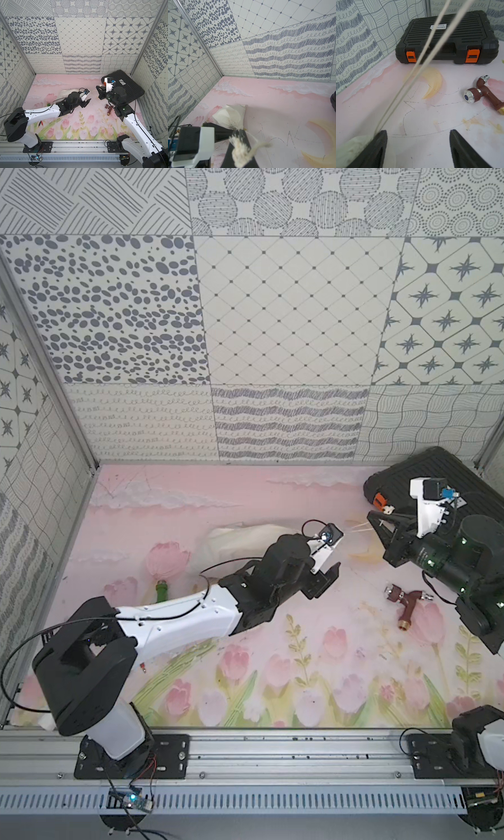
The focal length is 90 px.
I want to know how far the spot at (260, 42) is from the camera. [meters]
Around 0.53 metres.
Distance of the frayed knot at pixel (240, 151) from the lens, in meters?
Around 0.07 metres.
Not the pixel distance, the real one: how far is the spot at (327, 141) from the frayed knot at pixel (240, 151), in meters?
Around 0.38 metres.
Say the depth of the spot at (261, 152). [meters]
Around 0.36 metres.
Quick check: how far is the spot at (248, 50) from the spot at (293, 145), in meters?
Around 0.50 metres.
